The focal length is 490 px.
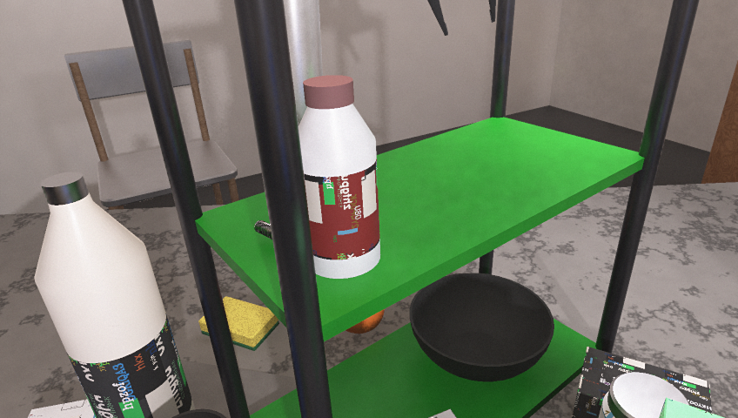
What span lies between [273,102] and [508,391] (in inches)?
18.63

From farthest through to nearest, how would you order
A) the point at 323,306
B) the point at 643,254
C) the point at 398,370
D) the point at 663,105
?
the point at 643,254, the point at 398,370, the point at 663,105, the point at 323,306

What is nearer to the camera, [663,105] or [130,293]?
[130,293]

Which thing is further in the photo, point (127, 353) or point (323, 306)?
point (127, 353)

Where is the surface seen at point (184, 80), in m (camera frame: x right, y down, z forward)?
(-0.705, -0.492, 1.864)

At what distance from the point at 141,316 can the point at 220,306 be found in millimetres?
68

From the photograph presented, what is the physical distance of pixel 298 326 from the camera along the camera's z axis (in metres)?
0.26

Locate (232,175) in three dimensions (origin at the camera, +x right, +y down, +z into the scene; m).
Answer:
(-0.473, -0.116, 1.689)

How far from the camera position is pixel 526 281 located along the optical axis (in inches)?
29.72

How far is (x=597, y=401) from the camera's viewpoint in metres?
0.47

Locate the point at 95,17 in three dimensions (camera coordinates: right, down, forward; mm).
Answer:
(-1220, -851, 2169)

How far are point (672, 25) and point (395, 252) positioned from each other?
0.32 metres

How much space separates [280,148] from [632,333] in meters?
0.61

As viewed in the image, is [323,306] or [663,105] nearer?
[323,306]

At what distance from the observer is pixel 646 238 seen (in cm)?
84.9

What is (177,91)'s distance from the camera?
2449 millimetres

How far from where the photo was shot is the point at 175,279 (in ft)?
2.63

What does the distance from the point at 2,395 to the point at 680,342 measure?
85.6cm

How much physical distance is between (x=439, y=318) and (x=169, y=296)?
1.391ft

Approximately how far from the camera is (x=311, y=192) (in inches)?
11.83

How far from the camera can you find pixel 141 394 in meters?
0.45

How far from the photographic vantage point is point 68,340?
418mm

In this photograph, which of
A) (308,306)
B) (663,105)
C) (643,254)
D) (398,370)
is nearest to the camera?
(308,306)
